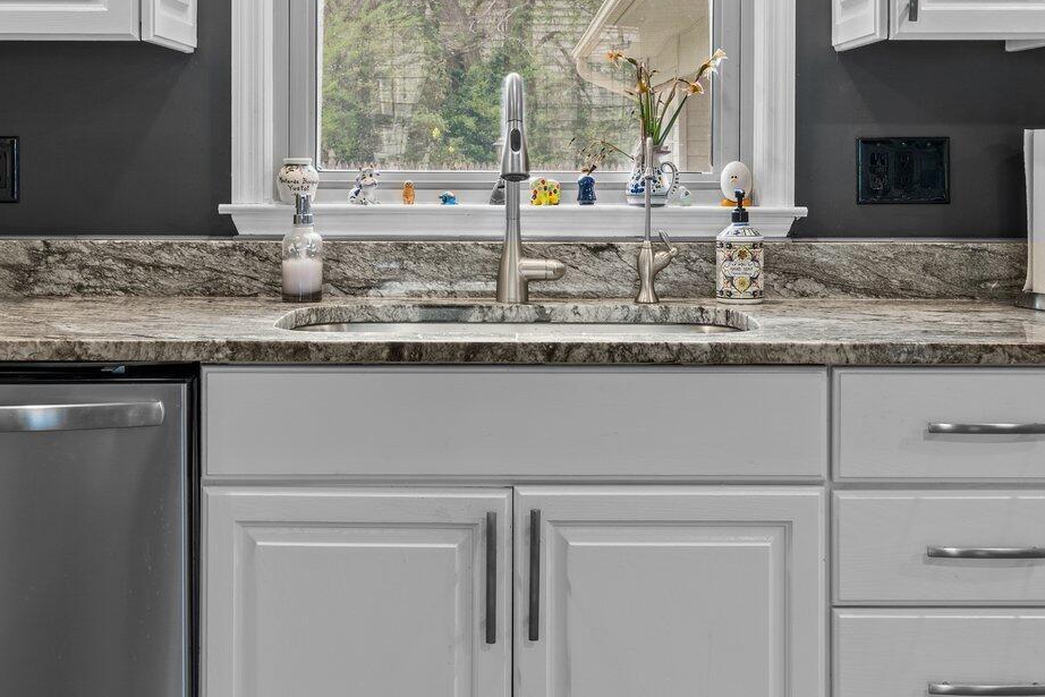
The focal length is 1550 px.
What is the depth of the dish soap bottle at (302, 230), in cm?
270.0
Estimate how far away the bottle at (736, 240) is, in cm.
270.0
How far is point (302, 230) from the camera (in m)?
2.66
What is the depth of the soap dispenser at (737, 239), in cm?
270.0
